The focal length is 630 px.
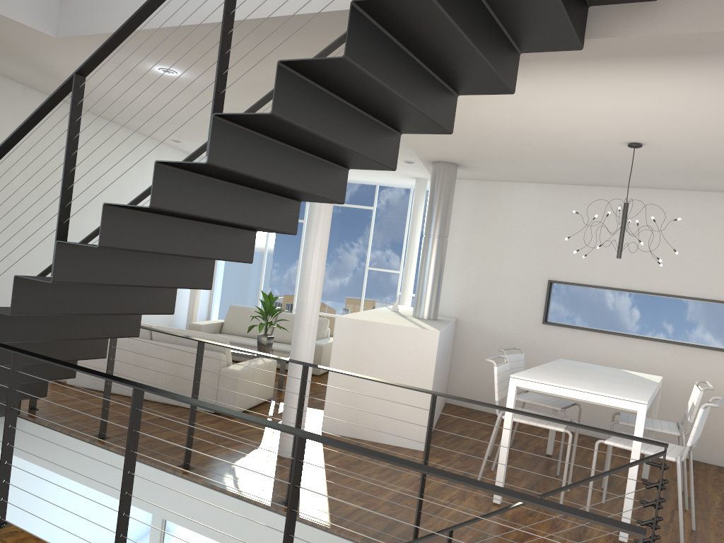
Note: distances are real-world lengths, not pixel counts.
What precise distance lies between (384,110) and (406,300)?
215 inches

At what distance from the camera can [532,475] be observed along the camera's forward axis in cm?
413

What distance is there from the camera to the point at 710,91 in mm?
2815

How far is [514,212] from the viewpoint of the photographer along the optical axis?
19.4 ft

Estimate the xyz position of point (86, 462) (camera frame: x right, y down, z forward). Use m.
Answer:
(-1.63, 1.03, 3.70)

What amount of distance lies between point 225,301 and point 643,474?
659cm

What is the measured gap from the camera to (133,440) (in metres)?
2.18

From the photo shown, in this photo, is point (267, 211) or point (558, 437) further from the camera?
point (558, 437)

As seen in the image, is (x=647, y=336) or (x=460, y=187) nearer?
(x=647, y=336)

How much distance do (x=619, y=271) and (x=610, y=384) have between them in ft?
6.92

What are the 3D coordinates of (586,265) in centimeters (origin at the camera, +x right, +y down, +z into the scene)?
(200, -20, 559)

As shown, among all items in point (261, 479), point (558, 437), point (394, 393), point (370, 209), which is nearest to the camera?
point (261, 479)

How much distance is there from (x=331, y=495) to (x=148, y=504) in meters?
1.02

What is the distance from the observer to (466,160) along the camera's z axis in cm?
515

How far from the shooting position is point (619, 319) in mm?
5527

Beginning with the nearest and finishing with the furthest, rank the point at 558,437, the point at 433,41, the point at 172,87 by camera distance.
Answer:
the point at 433,41 < the point at 172,87 < the point at 558,437

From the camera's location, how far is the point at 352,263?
9.04m

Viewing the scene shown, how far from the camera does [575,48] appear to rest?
95.3 inches

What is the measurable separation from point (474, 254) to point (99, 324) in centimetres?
377

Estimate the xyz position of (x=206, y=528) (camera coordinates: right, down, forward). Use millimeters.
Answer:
(-808, 1247, 3248)

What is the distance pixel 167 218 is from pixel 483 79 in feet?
4.59

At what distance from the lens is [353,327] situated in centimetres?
447

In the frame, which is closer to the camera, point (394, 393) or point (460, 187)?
point (394, 393)
